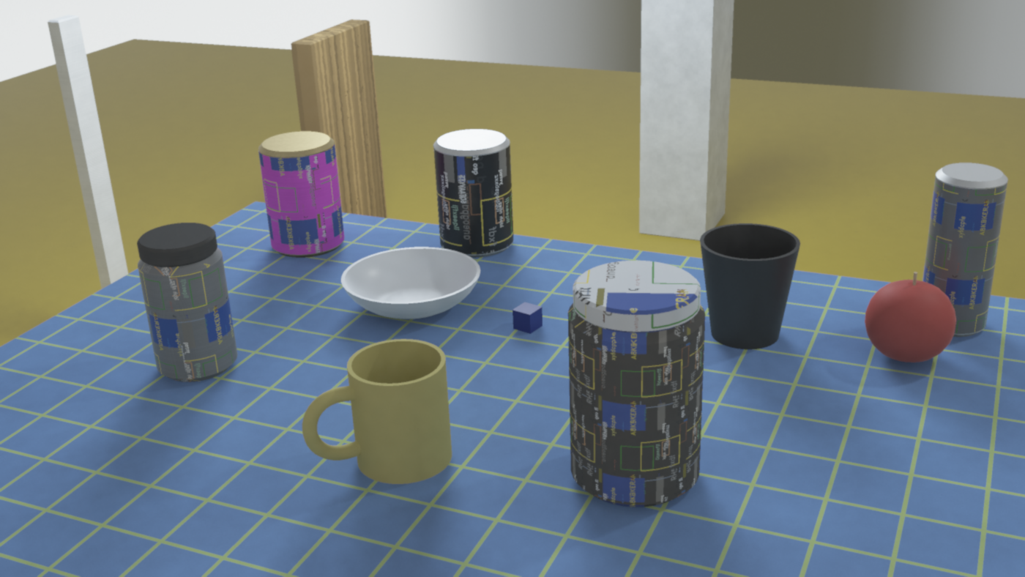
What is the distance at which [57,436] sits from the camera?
2.783 feet

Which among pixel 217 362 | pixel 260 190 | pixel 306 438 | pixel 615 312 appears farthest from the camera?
pixel 260 190

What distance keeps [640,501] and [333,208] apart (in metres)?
0.527

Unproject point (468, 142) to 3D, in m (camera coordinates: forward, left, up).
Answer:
(1.103, 0.042, 0.140)

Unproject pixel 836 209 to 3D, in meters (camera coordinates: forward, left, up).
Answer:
(3.726, -1.051, 0.258)

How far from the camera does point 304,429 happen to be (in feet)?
2.479

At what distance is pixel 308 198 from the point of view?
111.4 centimetres

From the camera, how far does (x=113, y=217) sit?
9.709 ft

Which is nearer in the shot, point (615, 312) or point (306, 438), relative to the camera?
point (615, 312)

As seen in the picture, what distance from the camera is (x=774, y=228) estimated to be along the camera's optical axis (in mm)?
946

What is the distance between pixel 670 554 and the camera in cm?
69.6

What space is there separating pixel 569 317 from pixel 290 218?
0.482m

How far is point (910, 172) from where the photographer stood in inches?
158.32

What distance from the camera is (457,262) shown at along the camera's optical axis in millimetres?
1057

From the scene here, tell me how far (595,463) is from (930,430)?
0.255m

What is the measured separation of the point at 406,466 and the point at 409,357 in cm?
8.0

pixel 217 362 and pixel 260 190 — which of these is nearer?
pixel 217 362
